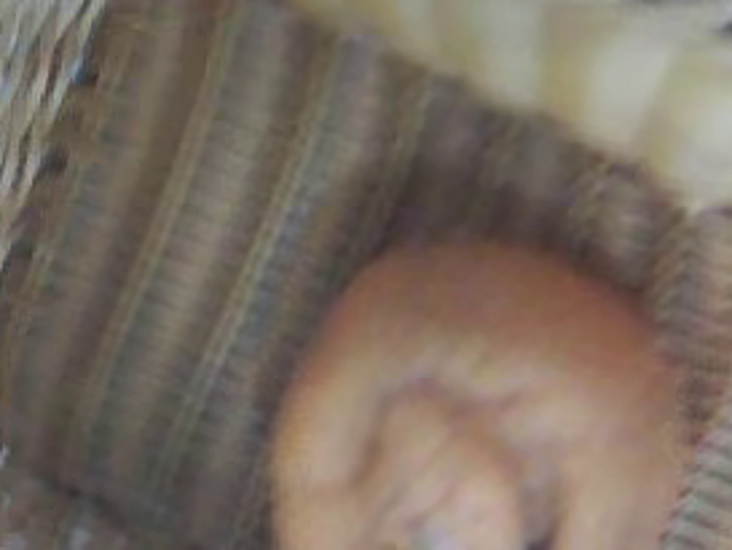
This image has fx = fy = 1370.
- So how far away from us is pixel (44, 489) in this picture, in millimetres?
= 323
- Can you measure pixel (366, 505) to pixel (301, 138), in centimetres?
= 8.7
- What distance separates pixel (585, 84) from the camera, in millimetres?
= 258
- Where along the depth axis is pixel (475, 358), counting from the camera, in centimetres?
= 25.6
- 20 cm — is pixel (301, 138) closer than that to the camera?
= Nope
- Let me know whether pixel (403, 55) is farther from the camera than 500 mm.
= Nope
